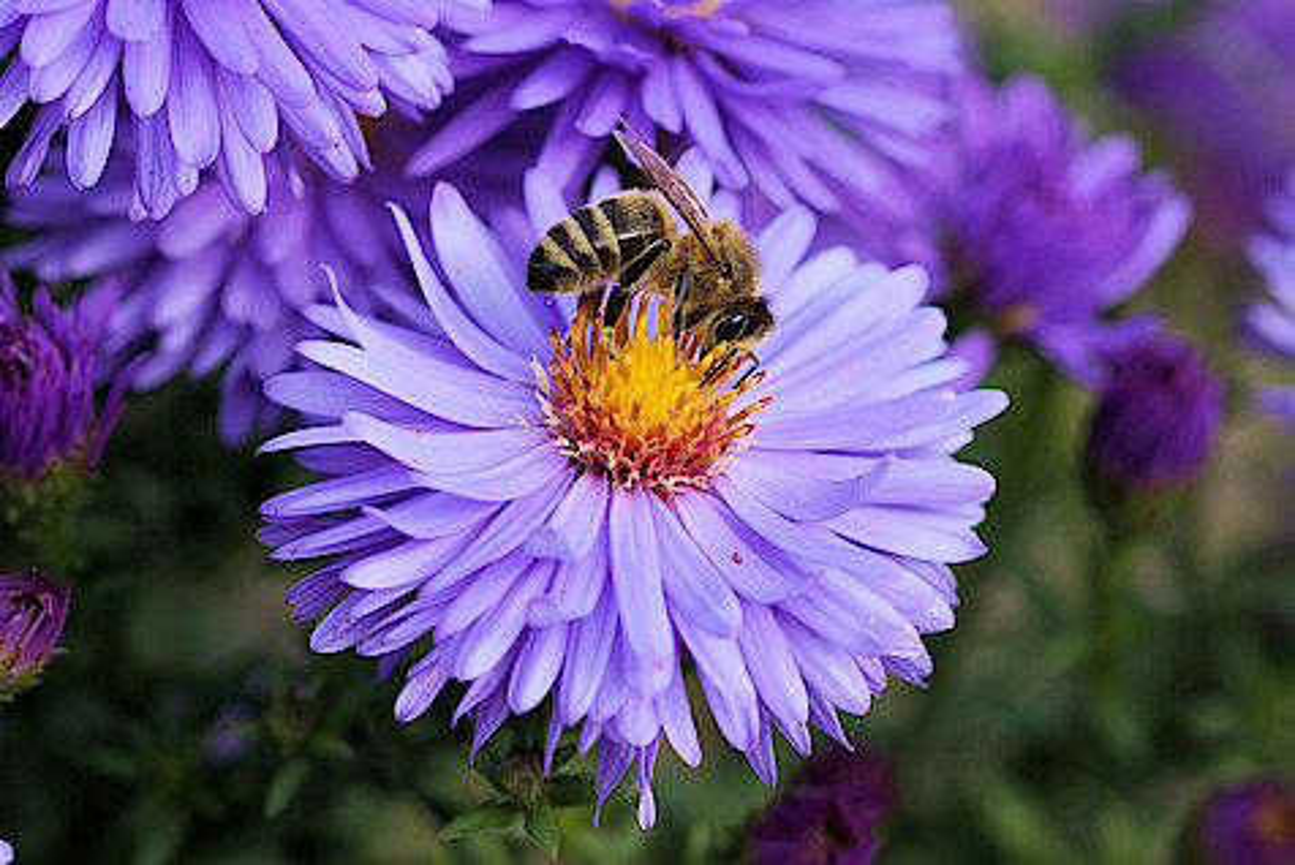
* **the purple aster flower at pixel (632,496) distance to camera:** 11.9 cm.
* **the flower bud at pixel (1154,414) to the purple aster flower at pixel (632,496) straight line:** 4.5 cm.
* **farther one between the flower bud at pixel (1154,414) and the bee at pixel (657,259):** The flower bud.
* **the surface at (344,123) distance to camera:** 11.8 cm.
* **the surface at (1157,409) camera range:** 14.6 cm.
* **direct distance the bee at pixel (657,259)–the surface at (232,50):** 2.6 cm.
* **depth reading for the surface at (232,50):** 11.1 cm.
